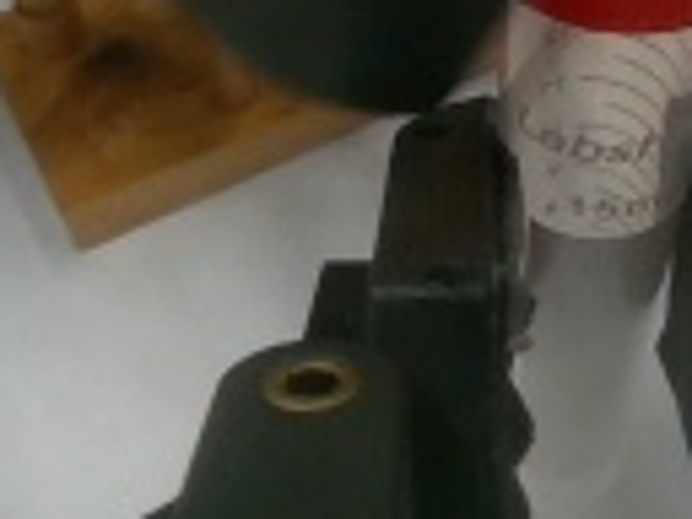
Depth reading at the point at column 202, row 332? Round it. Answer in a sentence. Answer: The point at column 202, row 332 has a depth from the camera of 10 inches.
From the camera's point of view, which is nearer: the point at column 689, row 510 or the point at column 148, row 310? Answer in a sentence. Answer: The point at column 689, row 510 and the point at column 148, row 310 differ in depth, and the closer of them is the point at column 689, row 510.
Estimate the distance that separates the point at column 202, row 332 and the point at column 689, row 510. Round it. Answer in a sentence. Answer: The point at column 689, row 510 lies at a distance from the point at column 202, row 332 of about 4 inches.
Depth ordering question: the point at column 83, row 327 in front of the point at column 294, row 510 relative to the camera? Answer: no
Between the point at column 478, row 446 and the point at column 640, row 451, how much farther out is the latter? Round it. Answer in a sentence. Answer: Taking the point at column 478, row 446 as the reference, the point at column 640, row 451 is farther away by 6 inches.
